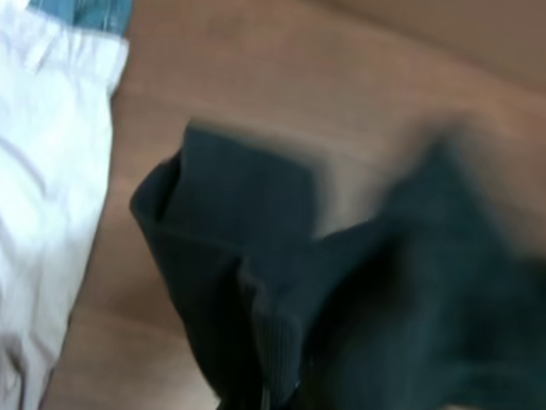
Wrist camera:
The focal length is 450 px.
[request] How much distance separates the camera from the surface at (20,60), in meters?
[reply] Approximately 0.380 m.
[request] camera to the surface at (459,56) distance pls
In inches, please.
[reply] Approximately 20.8 in.
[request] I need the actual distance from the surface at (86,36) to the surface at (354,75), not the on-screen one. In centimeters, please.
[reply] Approximately 27.0 cm.
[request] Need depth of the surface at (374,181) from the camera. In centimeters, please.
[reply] Approximately 47.3 cm.
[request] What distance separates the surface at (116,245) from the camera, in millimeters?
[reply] Approximately 409 mm.
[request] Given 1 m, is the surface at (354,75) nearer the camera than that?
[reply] Yes.
